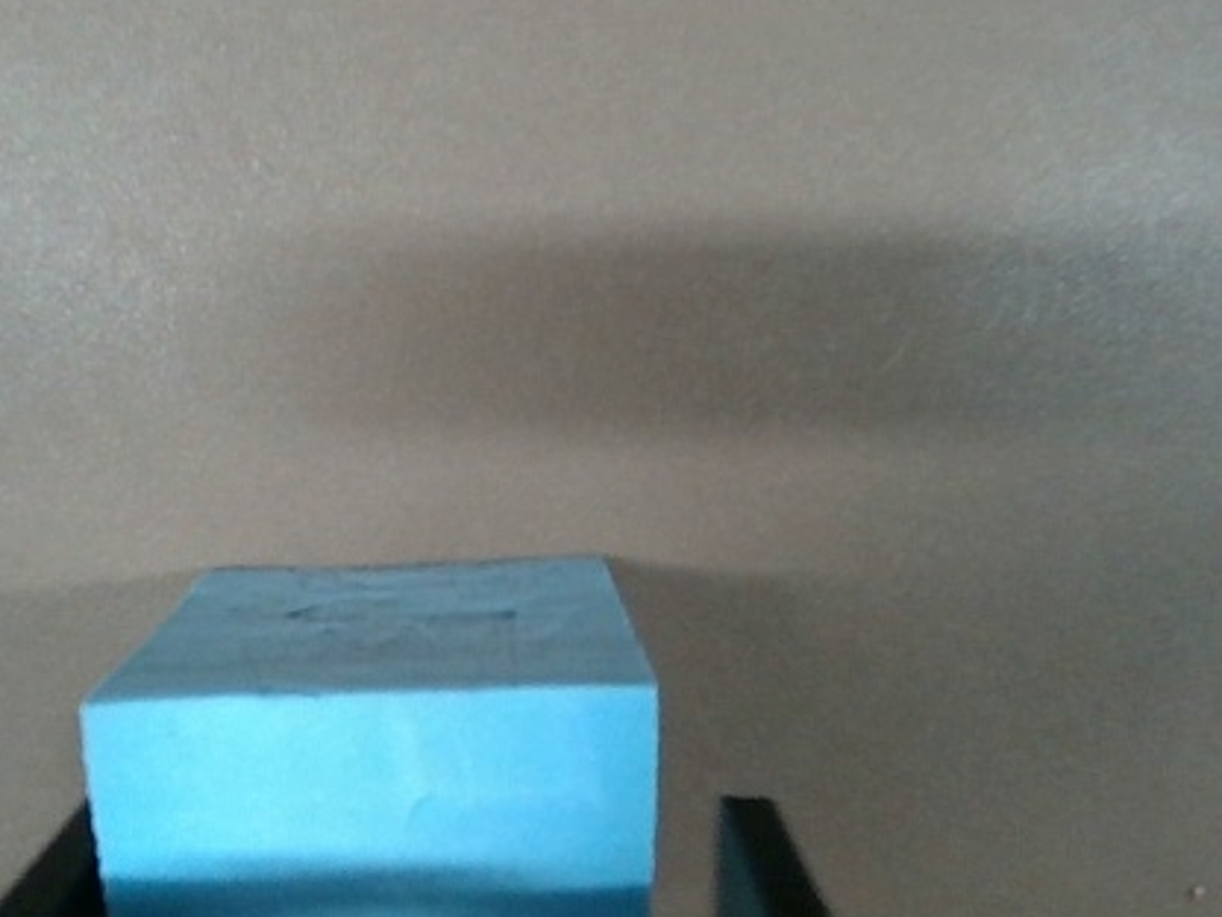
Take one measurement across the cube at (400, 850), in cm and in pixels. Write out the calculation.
Real size ≈ 5.6 cm
Edges: (98, 850), (653, 850)
Size in pixels = 653 - 98 = 555 px
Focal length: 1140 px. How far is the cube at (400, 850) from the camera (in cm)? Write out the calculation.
Distance from the camera = focal length · real size / size in pixels = 1140 · 5.6 / 555 = 11.5 cm
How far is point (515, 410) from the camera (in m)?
0.16
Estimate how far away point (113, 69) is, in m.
0.16
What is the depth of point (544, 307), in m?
0.16
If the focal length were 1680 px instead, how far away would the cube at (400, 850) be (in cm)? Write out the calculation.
Distance from the camera = focal length · real size / size in pixels = 1680 · 5.6 / 555 = 17.0 cm
